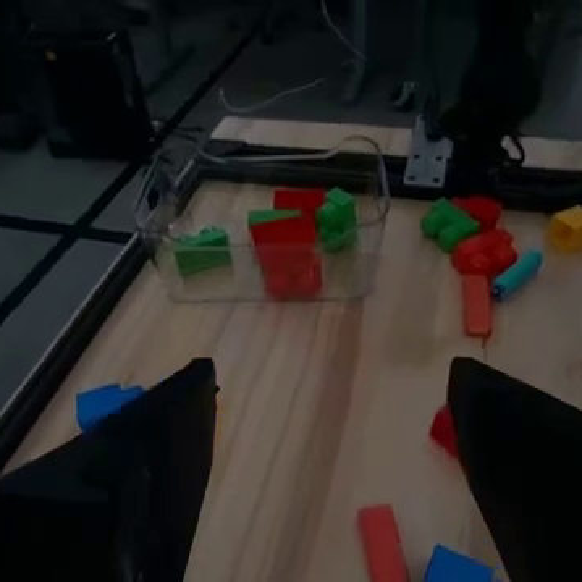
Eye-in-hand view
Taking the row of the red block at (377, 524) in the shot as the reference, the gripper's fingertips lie above it.
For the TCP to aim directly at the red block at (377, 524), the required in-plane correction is 5.0 cm to the right and 23.0 cm down.
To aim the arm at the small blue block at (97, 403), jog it 17.9 cm to the left and 18.5 cm down.
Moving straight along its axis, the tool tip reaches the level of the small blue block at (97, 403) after 29.4 cm.
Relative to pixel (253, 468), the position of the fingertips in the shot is higher.
